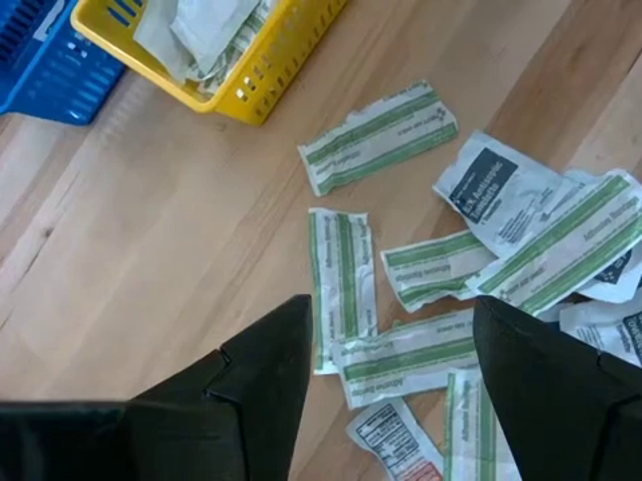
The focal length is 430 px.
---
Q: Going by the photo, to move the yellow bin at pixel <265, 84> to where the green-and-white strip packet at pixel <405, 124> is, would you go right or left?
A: right
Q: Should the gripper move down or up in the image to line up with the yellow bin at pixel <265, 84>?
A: up
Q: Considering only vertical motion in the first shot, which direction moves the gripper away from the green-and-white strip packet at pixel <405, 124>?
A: down
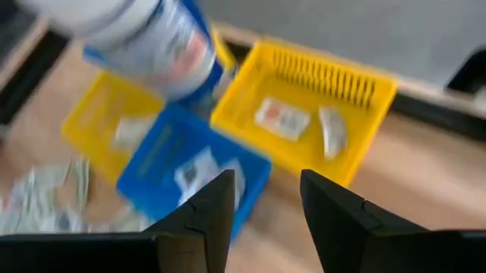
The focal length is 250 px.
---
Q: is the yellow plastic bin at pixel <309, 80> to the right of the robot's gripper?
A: Yes.
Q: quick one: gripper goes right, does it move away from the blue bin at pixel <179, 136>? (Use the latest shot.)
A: Yes.
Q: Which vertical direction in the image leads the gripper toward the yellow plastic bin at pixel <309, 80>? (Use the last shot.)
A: up
